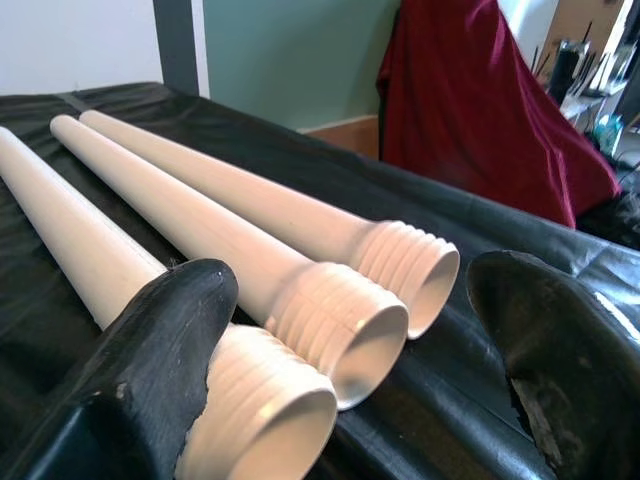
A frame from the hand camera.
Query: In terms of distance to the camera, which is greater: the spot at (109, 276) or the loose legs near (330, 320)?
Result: the spot at (109, 276)
